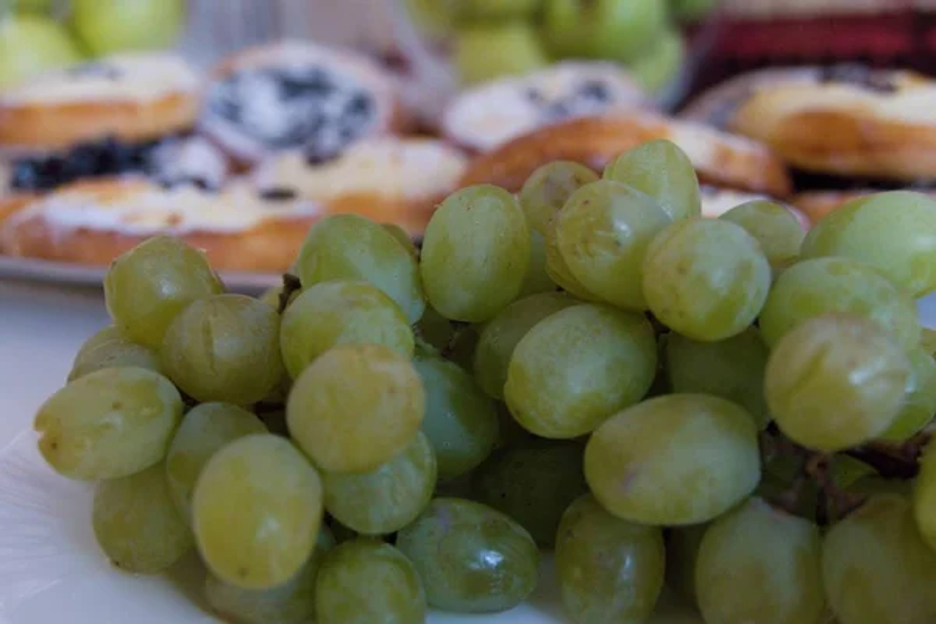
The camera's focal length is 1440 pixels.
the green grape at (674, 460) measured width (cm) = 2.1
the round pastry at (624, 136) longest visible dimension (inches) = 3.6
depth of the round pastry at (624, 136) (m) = 0.423
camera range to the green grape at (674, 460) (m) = 0.238
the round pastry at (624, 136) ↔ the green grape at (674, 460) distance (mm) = 201
